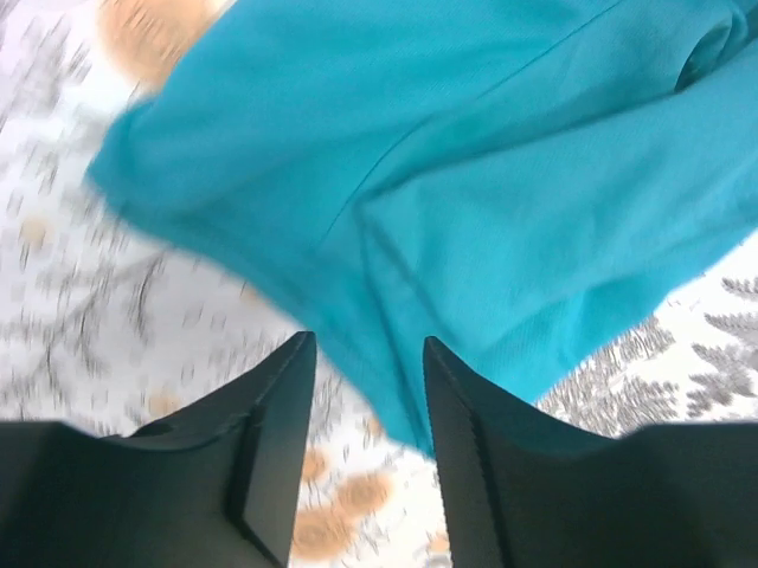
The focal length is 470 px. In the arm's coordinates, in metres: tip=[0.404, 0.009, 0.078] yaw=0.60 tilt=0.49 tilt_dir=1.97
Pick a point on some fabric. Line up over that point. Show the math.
Fabric: at (495, 178)
Spot straight below the gripper: (353, 279)
Offset right in the picture ≈ 0.054 m
Offset up in the picture ≈ 0.044 m
Picture right, in the arm's axes = (cos(yaw), sin(yaw)) = (cos(0.60), sin(0.60)) = (0.825, 0.565)
Picture up, in the arm's axes = (-sin(yaw), cos(yaw)) = (-0.565, 0.825)
Move = offset right × picture right + offset up × picture up = 0.054 × (0.825, 0.565) + 0.044 × (-0.565, 0.825) = (0.020, 0.067) m
Goal = tip + move = (0.404, 0.009) + (0.020, 0.067) = (0.424, 0.076) m
Length of the move = √(0.020² + 0.067²) = 0.070 m
Lined up before the move (within 0.02 m)? 0.070 ≥ 0.02, so no
